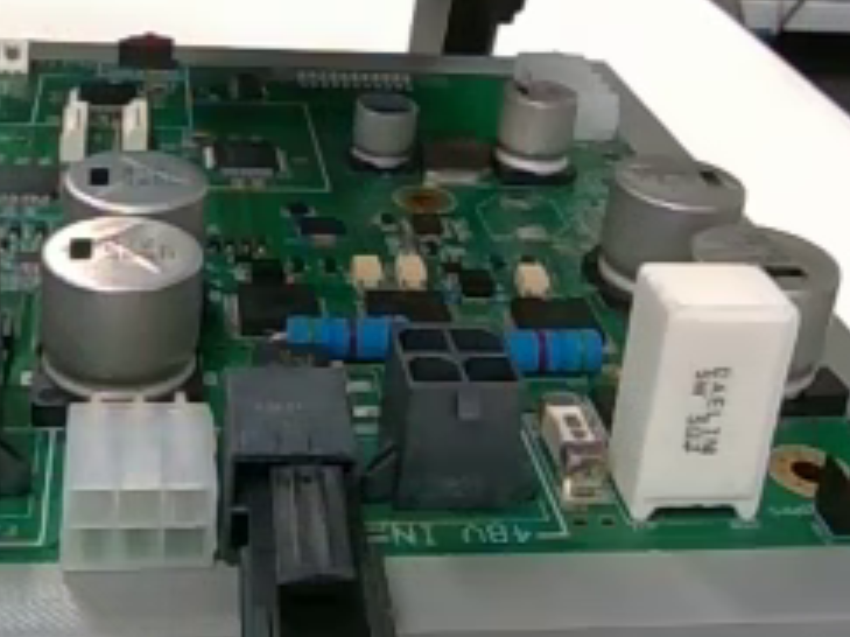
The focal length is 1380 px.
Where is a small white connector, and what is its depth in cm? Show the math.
Position in the image: (127, 481)
Endpoints: (138, 404), (138, 565)
Apparent size = 565 − 404 = 161 px
Actual size ≈ 1.6 cm
Distance = focal length × actual size / apparent size = 1380 × 1.6 / 161 = 13.7 cm
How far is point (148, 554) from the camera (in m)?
0.128
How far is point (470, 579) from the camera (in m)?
0.129
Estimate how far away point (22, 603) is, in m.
0.123
